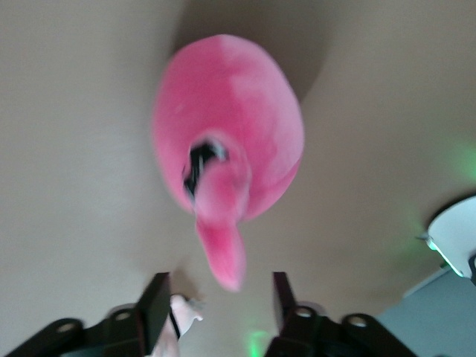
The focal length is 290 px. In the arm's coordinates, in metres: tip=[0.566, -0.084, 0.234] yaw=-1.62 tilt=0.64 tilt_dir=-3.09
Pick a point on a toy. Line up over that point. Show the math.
Toy: pixel (230, 126)
Spot straight below the gripper: (217, 214)
Error right in the picture ≈ 0.012 m
Error up in the picture ≈ 0.039 m
Picture right, in the arm's axes = (cos(yaw), sin(yaw)) = (cos(-1.62), sin(-1.62)) = (-0.049, -0.999)
Picture up, in the arm's axes = (-sin(yaw), cos(yaw)) = (0.999, -0.049)
Move = error right * picture right + error up * picture up = 0.012 * (-0.049, -0.999) + 0.039 * (0.999, -0.049) = (0.038, -0.014) m
Target = tip + move = (0.566, -0.084) + (0.038, -0.014) = (0.604, -0.098) m
Distance to move = sqrt(0.038^2 + (-0.014)^2) = 0.040 m
Lined up before the move (within 0.02 m)? 0.040 >= 0.02, so no
